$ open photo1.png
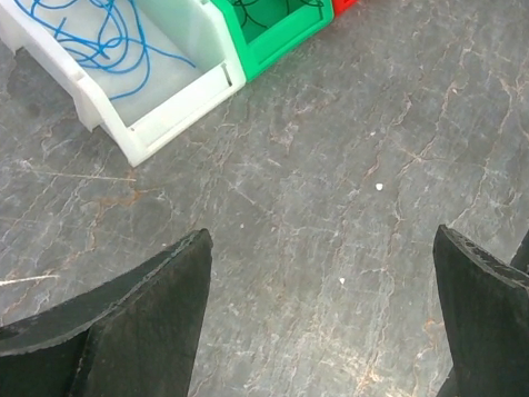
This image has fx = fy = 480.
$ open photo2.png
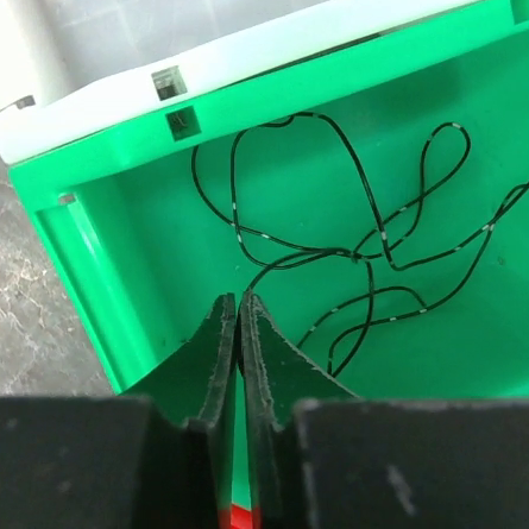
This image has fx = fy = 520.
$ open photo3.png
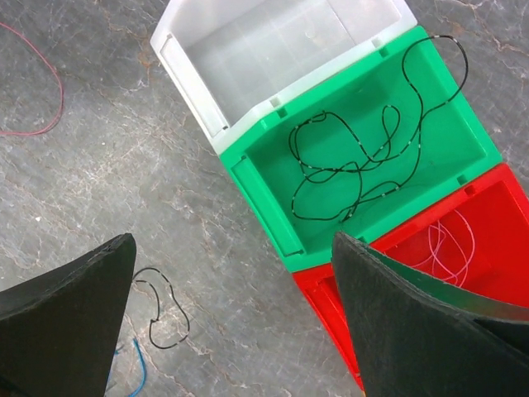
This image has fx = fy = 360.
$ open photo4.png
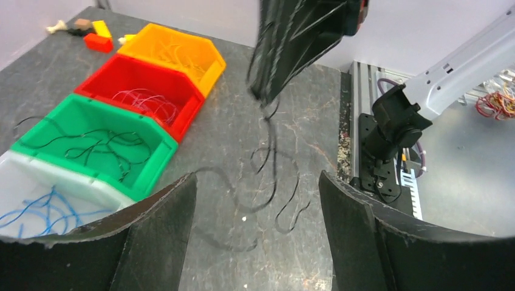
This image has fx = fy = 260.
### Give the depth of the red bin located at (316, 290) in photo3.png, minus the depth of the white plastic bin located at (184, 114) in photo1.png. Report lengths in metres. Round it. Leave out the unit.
-0.08

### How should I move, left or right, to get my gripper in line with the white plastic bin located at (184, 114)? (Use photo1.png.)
left

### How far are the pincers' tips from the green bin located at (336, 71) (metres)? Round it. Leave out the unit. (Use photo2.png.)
0.07

